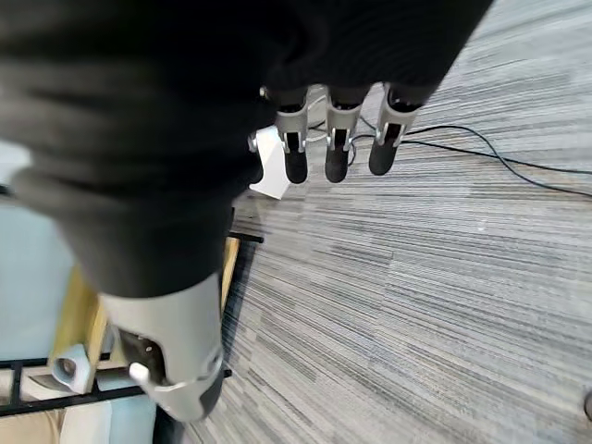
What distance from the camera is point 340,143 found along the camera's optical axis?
6.24 inches

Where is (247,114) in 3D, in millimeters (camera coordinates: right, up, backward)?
(-6, 22, -52)

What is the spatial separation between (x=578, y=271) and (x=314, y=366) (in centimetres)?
60.2

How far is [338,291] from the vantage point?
794mm

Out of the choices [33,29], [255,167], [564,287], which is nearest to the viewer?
[33,29]

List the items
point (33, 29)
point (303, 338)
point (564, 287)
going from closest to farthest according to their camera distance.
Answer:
point (33, 29) < point (564, 287) < point (303, 338)

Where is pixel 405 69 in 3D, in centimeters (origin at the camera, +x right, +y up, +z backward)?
(3.0, 4.0, -7.0)

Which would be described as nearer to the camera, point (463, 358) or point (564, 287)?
point (564, 287)

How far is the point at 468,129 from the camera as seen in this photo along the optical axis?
621mm

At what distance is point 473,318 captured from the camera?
1.790 ft

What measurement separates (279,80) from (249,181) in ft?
0.084

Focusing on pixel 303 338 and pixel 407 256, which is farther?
pixel 303 338

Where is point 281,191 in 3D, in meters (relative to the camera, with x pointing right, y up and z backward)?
(-0.003, 0.163, -1.062)

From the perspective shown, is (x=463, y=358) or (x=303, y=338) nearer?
(x=463, y=358)

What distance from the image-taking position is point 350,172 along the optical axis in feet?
2.779

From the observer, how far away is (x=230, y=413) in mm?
1032

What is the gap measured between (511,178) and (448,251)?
0.583ft

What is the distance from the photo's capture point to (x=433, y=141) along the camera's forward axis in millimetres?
678

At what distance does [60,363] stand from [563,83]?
54.70 inches

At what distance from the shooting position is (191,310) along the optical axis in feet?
0.212

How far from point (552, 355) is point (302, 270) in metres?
0.598

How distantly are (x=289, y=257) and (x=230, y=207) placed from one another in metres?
0.911

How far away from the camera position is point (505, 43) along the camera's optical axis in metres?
0.597
